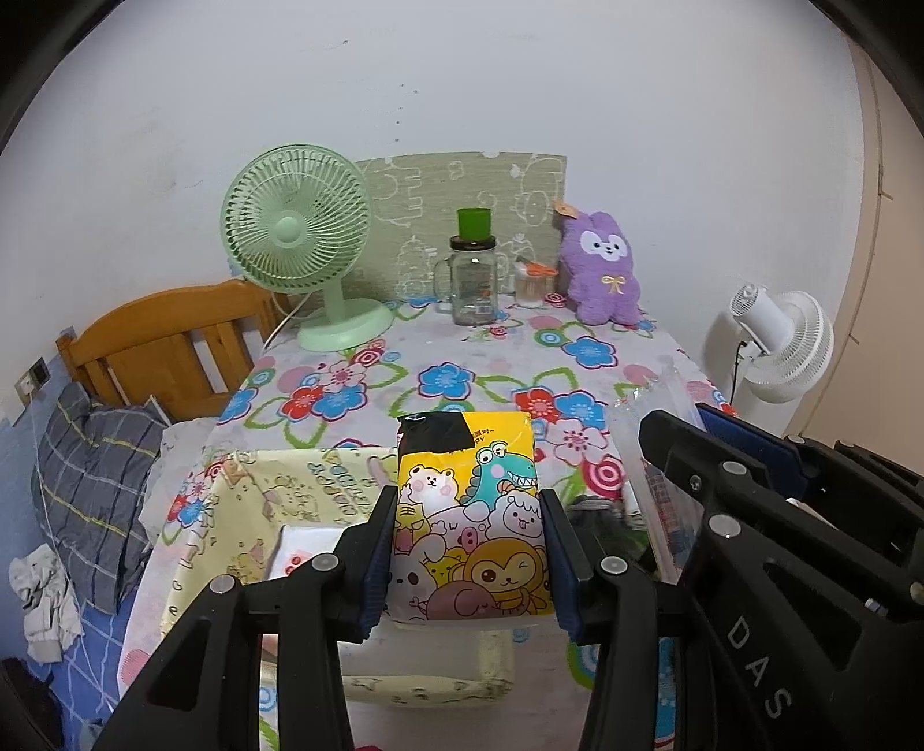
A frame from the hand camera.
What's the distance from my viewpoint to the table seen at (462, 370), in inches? 18.6 inches.
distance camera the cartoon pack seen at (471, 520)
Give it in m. 0.099 metres.
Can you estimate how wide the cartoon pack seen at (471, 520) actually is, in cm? 4.4 centimetres.
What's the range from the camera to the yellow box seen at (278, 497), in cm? 24.9 centimetres.
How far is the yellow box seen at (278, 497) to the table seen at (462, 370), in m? 0.292 metres.
